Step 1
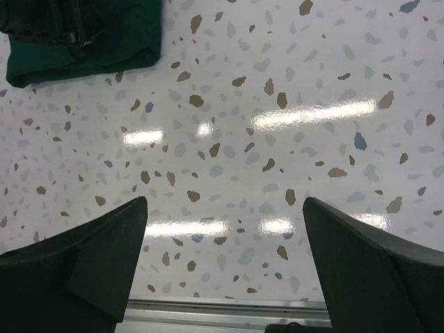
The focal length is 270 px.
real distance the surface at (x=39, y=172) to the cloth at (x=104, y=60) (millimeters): 221
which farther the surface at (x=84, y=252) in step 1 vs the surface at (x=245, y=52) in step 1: surface at (x=245, y=52) in step 1
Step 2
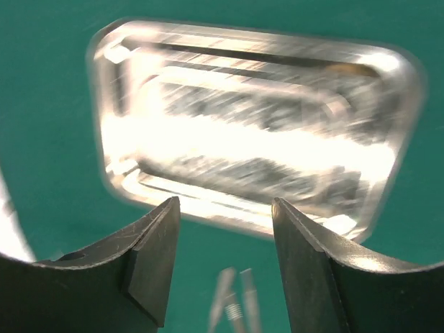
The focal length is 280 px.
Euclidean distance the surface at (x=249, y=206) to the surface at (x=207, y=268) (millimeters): 99
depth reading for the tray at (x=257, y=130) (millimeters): 229
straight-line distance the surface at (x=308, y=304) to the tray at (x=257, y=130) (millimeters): 162
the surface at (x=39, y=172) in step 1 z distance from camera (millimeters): 441
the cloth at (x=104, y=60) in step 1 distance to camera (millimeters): 366
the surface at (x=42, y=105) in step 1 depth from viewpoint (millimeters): 434
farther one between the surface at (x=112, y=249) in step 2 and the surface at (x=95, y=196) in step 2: surface at (x=95, y=196) in step 2
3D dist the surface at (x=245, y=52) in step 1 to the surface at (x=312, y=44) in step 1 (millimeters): 81
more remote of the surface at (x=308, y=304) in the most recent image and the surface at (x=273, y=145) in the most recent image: surface at (x=273, y=145) in the most recent image
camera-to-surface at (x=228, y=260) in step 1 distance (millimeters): 362
